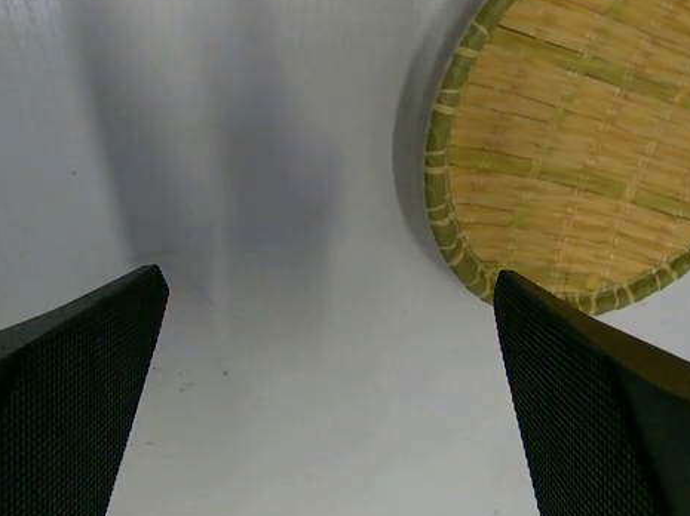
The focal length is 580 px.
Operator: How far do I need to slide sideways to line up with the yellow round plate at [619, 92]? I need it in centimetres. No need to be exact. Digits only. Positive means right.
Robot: +11
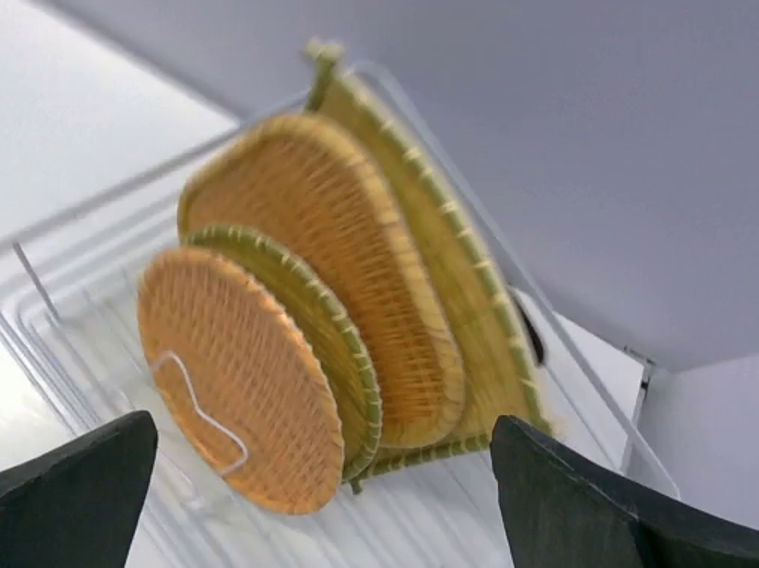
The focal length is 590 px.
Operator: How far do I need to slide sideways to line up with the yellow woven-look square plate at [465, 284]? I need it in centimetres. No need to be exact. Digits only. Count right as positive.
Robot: +6
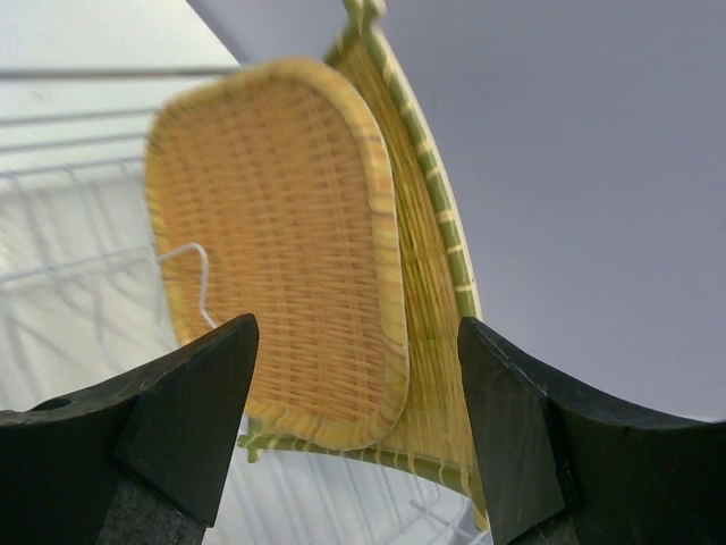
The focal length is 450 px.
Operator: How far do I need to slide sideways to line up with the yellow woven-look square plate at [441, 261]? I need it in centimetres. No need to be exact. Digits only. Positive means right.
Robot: +3
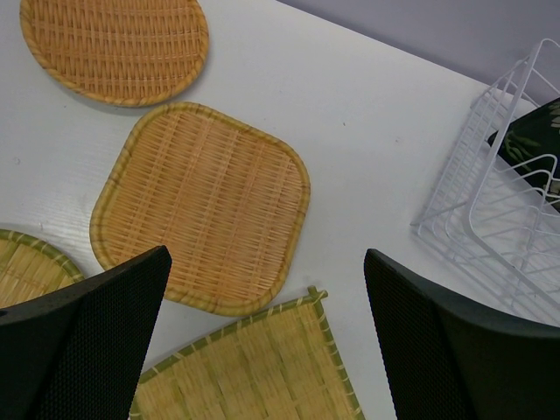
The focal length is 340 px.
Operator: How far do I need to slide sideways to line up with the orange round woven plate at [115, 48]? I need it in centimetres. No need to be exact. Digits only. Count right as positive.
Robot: -17
